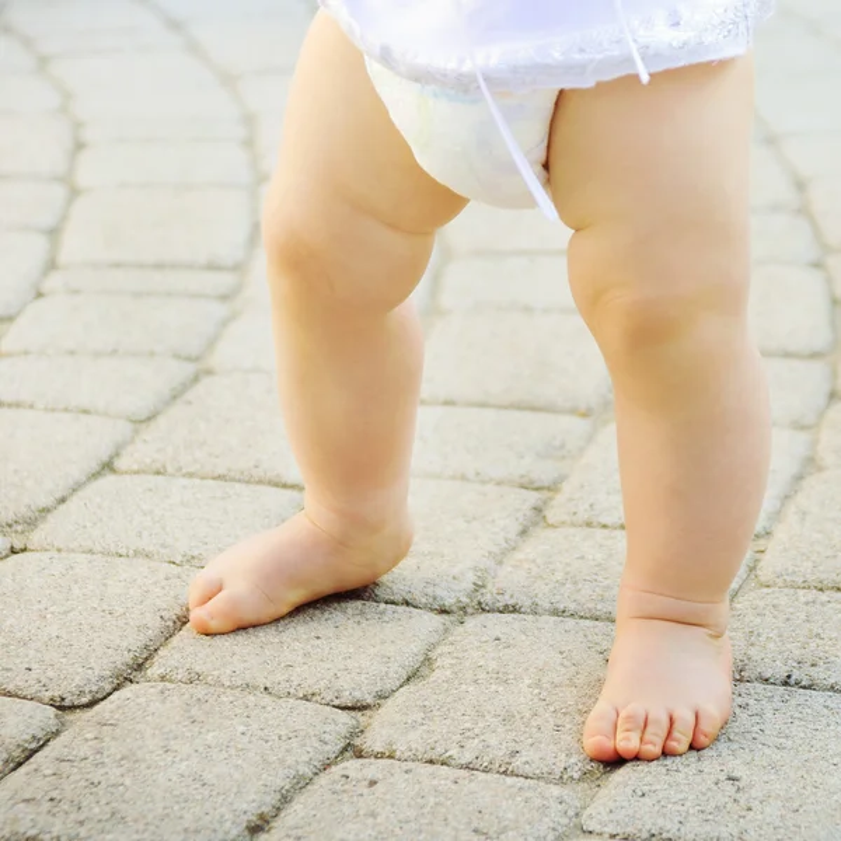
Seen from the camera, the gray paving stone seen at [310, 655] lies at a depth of 120.3 cm.
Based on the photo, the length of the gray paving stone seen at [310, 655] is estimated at 15.6 cm.
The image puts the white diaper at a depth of 106.3 cm.
